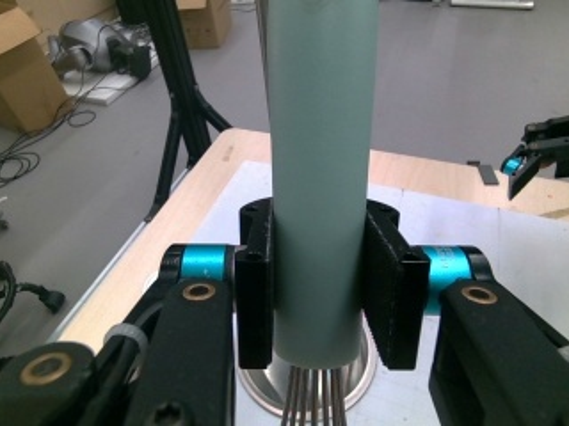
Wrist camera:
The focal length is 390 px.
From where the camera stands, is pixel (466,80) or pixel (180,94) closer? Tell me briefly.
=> It looks like pixel (180,94) is nearer.
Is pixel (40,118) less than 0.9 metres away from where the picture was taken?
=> no
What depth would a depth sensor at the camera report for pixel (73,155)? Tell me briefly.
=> That's 1.74 metres.
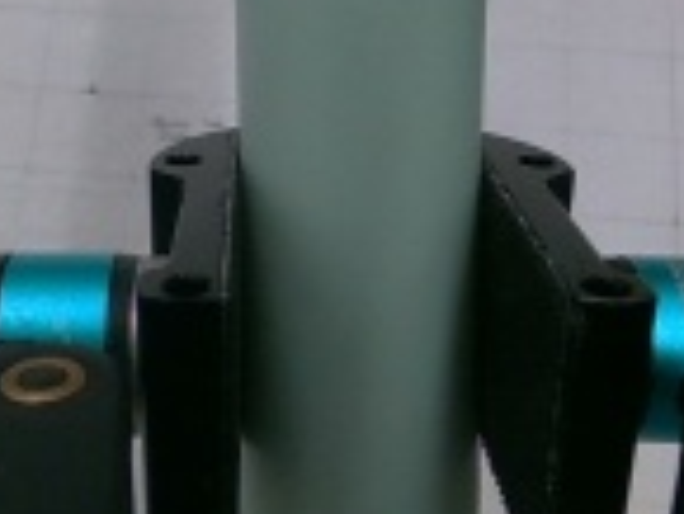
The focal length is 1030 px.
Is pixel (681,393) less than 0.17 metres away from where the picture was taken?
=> yes
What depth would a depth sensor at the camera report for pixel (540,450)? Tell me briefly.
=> That's 0.08 metres.
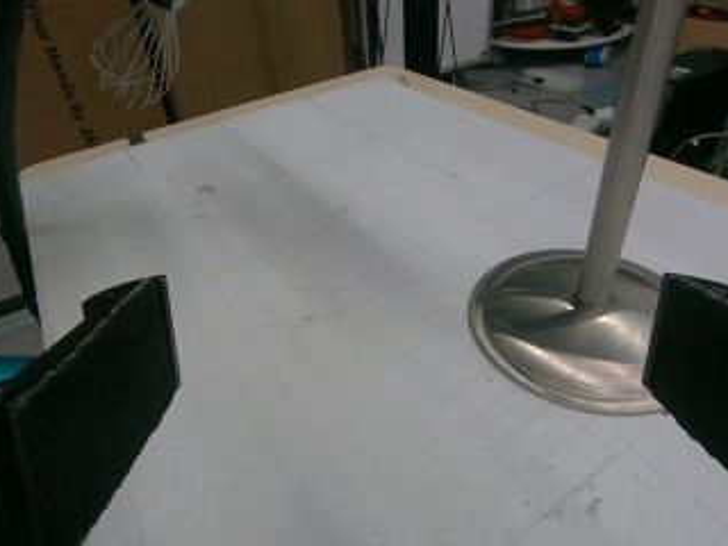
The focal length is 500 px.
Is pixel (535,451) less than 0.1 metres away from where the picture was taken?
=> no
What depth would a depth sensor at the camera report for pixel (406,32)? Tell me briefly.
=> That's 1.50 metres.
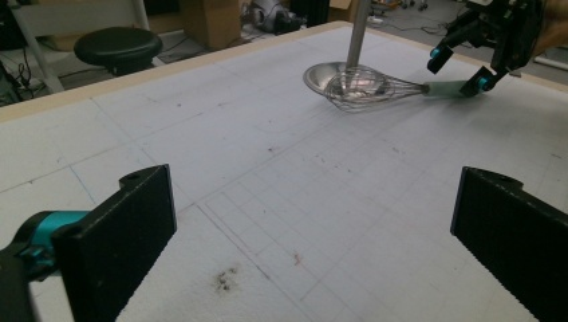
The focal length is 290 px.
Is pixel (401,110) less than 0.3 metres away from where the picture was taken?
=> no
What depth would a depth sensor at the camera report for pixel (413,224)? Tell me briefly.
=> That's 0.26 metres.
